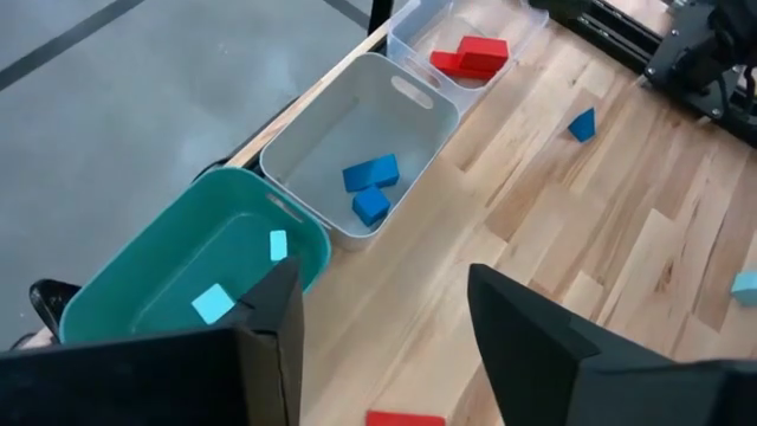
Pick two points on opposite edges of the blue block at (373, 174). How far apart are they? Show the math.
True span ≈ 6.4 cm
Endpoints: (345, 181), (398, 168)
Span in the image = √((398 − 345)² + (181 − 168)²) = 55 px
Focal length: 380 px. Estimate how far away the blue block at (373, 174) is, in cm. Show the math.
Distance = focal length × true span / span in the image = 380 × 6.4 / 55 = 44.2 cm
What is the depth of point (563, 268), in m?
0.462
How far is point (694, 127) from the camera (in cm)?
57.3
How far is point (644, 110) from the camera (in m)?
0.572
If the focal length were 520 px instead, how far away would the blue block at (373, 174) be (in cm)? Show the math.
Distance = focal length × true span / span in the image = 520 × 6.4 / 55 = 60.5 cm
